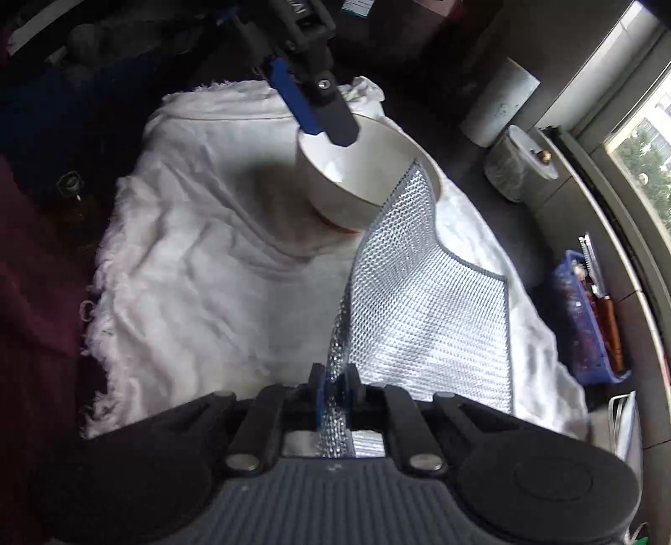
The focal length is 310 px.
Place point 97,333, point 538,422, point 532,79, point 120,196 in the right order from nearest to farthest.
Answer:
point 97,333
point 120,196
point 538,422
point 532,79

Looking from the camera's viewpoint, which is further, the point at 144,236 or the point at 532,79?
the point at 532,79

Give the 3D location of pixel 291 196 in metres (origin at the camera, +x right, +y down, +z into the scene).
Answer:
(-0.035, -0.079, 0.239)

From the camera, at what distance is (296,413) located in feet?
0.27

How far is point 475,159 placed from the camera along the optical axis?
426 millimetres

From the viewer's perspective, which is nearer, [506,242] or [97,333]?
[97,333]

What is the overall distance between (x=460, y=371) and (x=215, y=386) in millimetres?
156

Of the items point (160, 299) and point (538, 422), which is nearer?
point (160, 299)

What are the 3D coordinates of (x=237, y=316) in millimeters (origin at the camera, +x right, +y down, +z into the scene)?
(-58, 12, 179)

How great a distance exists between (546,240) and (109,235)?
0.53 meters

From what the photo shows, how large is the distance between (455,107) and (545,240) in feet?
1.04

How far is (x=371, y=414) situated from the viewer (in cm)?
8.6

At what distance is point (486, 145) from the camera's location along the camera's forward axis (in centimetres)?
47.3

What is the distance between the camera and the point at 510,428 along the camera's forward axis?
65 mm

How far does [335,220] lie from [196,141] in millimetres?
155

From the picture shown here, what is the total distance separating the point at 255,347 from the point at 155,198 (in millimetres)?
136

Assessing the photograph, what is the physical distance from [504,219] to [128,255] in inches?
16.30

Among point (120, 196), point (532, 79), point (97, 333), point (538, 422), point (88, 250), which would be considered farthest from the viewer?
point (532, 79)

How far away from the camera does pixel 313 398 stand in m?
0.09

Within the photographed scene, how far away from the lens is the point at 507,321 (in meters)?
0.26

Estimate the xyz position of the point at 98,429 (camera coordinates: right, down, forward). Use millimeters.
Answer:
(-124, 70, 117)

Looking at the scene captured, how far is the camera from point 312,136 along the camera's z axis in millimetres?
212

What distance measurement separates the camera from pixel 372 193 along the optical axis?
24.0 centimetres
